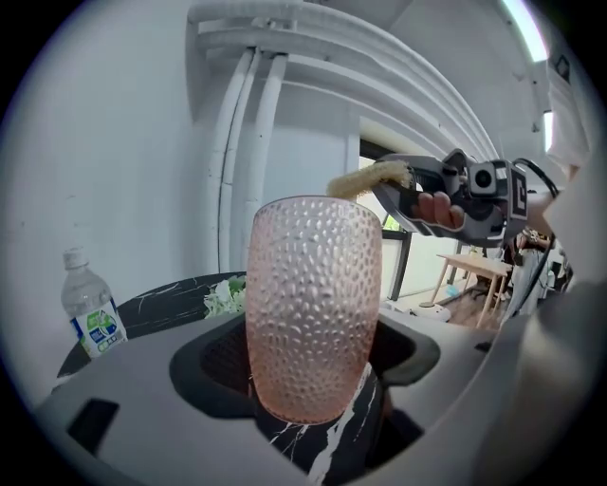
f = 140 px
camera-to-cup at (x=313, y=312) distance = 6.8 cm
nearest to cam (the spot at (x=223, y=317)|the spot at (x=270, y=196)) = The spot at (x=223, y=317)
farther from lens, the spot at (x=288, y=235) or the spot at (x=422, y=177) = The spot at (x=422, y=177)
